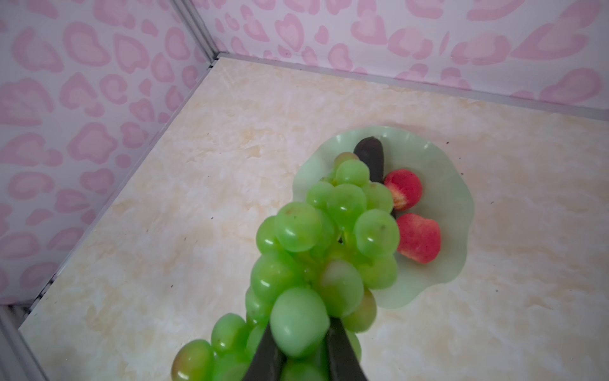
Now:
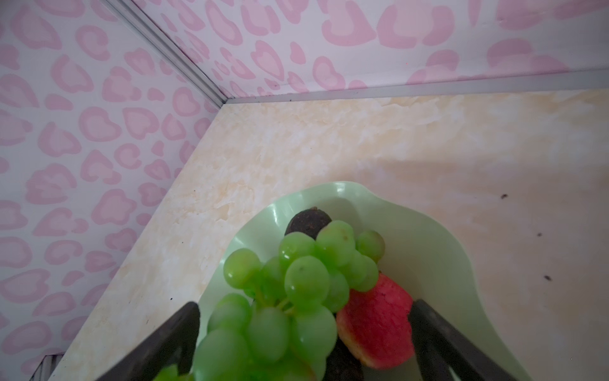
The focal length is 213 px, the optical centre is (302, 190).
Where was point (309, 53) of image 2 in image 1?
[333, 38]
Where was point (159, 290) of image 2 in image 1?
[191, 214]
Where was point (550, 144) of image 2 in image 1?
[464, 121]
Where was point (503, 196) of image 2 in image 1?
[447, 143]
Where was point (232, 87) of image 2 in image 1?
[233, 42]
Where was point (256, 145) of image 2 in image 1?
[277, 101]
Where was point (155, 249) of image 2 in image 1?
[168, 184]
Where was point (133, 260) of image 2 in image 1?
[134, 197]
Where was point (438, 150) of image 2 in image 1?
[417, 119]
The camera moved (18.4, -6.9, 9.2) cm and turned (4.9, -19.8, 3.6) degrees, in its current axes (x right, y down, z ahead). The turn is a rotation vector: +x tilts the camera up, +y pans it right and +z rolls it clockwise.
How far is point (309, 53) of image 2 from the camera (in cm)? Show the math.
Match in image 1: (333, 38)
Lens distortion: small, but non-square pixels can throw off triangulation
Estimated depth ≈ 32.4 cm
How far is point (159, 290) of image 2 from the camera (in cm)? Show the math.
Match in image 1: (191, 214)
Lens distortion: small, but non-square pixels can throw off triangulation
Estimated depth ≈ 36.1 cm
